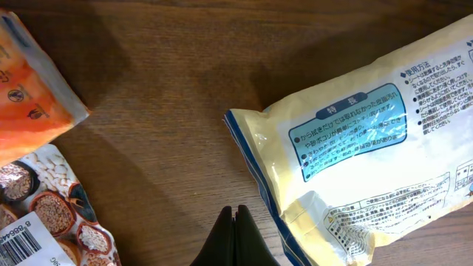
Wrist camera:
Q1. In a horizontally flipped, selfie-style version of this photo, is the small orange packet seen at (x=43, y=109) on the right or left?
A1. right

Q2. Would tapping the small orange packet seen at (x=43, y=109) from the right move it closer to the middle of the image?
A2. no

